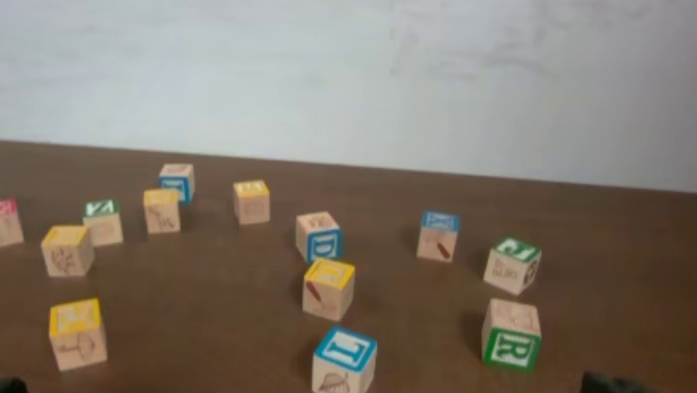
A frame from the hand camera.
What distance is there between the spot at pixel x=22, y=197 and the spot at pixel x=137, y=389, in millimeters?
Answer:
324 mm
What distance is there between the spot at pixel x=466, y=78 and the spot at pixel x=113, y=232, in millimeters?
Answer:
399 mm
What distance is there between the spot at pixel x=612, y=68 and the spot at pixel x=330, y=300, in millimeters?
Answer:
404 mm
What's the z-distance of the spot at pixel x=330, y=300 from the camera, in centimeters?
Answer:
36.7 cm
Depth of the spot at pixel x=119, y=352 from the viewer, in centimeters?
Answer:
32.5 cm
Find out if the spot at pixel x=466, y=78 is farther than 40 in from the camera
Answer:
nope
